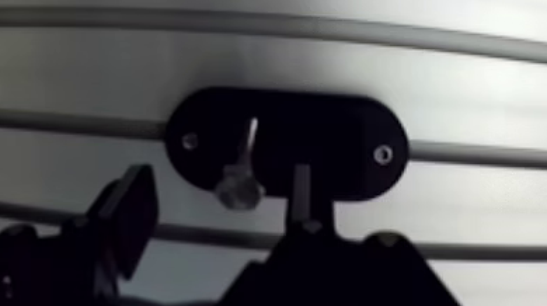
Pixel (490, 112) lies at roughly 22.5cm from the camera.
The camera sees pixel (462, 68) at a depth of 22.0cm.
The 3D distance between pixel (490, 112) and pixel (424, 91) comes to 3.2cm.
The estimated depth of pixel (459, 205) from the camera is 24.0cm.
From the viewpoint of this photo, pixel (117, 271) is 14.6cm away.
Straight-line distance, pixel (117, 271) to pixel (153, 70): 11.0cm.
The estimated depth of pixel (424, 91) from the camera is 22.5cm.
